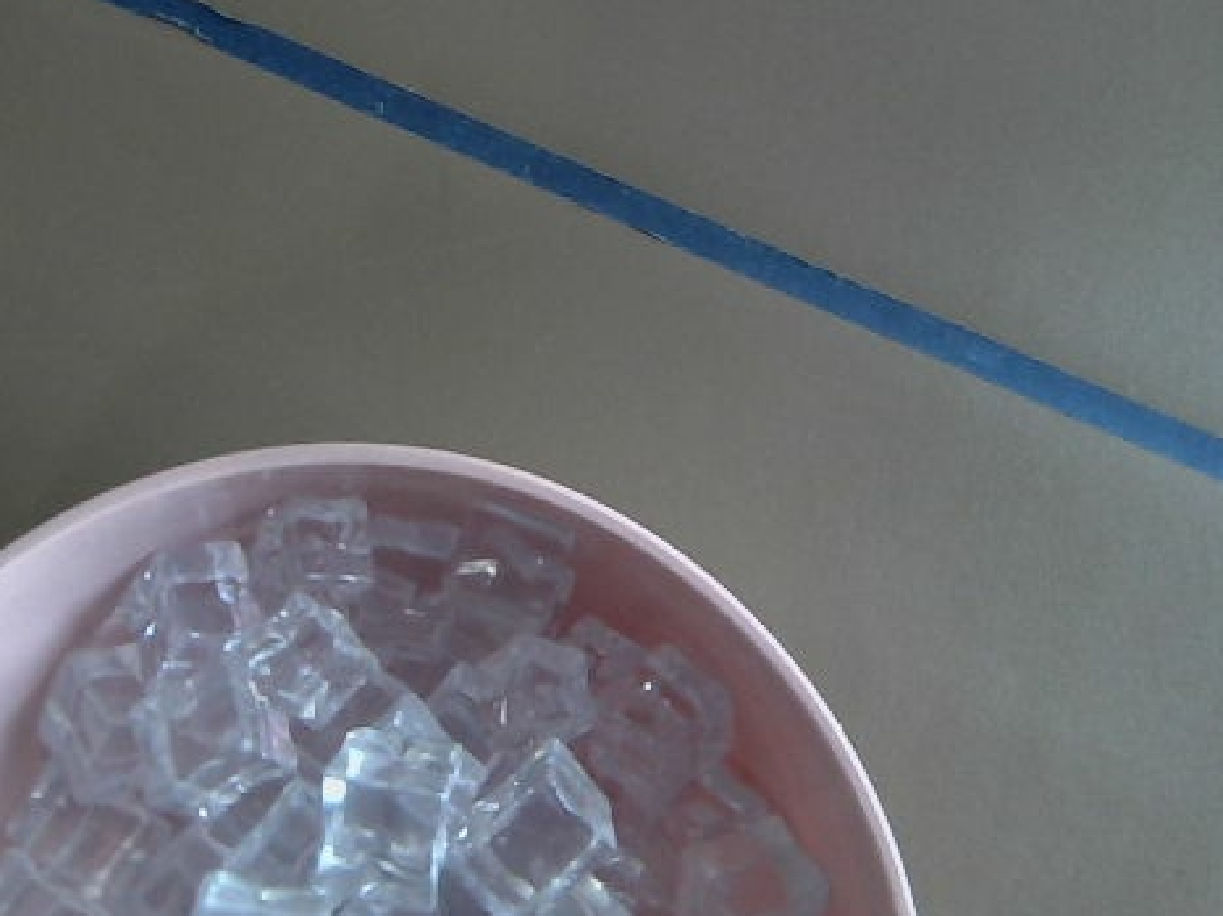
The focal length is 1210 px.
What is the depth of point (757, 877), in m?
0.25
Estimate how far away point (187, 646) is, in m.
0.25
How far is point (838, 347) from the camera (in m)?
0.32
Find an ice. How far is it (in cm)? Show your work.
Pixel: (749, 888)
Edges: (681, 879), (825, 879)
Size in pixels = 825 - 681 = 144 px
True size: about 3.0 cm
Depth = focal length * true size / size in pixels = 1210 * 3.0 / 144 = 25.2 cm
